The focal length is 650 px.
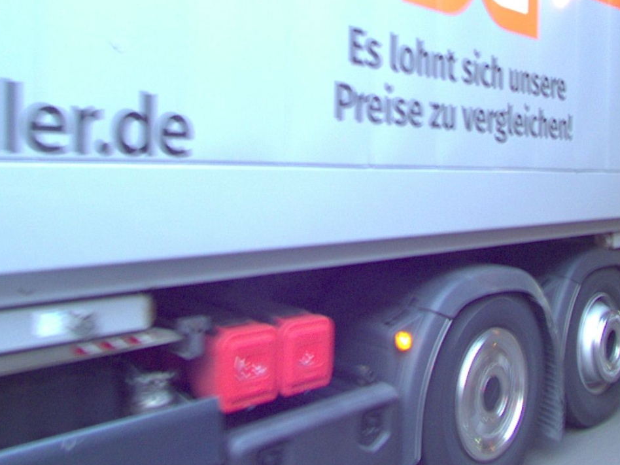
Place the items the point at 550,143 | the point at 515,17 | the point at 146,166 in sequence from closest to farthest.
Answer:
the point at 146,166 → the point at 515,17 → the point at 550,143

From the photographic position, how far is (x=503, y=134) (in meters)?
2.96

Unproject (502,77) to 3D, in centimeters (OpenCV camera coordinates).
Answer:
(81, -63, 274)

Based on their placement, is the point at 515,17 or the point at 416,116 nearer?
the point at 416,116

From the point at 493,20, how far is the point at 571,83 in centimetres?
73

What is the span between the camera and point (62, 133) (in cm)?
138

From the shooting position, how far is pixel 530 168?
3130mm

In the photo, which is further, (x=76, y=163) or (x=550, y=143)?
(x=550, y=143)

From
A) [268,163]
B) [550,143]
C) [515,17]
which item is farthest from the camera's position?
[550,143]

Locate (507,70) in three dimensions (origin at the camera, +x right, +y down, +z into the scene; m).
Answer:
(0.84, -0.66, 2.76)

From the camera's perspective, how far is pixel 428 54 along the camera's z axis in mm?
2371

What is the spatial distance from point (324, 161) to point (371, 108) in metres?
0.23

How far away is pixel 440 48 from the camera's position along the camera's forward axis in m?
2.62

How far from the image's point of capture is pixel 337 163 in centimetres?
221

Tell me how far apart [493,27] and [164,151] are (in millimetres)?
1830

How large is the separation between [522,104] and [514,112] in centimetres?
28

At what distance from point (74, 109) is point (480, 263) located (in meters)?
3.42

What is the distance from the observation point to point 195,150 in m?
1.76

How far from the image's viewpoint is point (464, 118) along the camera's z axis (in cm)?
263

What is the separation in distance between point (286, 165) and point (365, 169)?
384mm

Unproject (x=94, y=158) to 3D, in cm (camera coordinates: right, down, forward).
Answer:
(-56, -18, 166)

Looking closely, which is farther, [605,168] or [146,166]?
[605,168]

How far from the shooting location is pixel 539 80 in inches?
116
